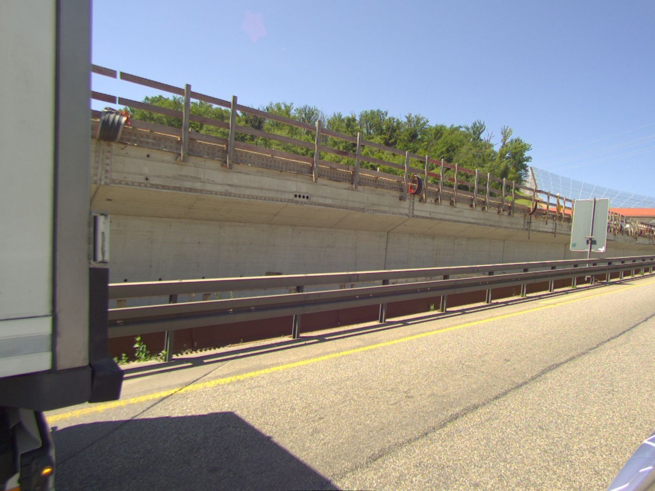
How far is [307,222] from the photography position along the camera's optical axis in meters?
12.7

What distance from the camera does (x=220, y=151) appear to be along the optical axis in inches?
386

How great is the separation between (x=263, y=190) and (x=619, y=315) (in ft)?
27.9

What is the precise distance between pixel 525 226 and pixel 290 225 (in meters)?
14.6

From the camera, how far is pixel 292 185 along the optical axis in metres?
11.2

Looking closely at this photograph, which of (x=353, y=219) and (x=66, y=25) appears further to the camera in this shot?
(x=353, y=219)

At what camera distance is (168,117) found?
149 centimetres

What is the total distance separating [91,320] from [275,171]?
545 cm

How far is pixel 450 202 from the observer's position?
645 inches

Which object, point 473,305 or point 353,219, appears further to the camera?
point 353,219

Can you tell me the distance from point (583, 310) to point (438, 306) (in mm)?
3114

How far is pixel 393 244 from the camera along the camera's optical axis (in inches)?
618

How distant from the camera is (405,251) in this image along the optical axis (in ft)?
53.2

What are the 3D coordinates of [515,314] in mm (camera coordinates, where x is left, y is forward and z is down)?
(-3900, 8433, 1375)

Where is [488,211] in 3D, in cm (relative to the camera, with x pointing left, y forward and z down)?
(-734, 1846, -150)

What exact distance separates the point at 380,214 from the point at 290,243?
3.29 metres

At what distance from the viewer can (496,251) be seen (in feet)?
70.5

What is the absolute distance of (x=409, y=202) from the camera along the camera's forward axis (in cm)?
1465

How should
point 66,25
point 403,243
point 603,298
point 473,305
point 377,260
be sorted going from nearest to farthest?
point 66,25 → point 473,305 → point 603,298 → point 377,260 → point 403,243

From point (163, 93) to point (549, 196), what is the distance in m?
25.4

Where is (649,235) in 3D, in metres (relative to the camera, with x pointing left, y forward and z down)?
(-37.09, 46.47, -1.07)

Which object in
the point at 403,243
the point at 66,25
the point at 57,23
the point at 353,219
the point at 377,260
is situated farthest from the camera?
the point at 403,243
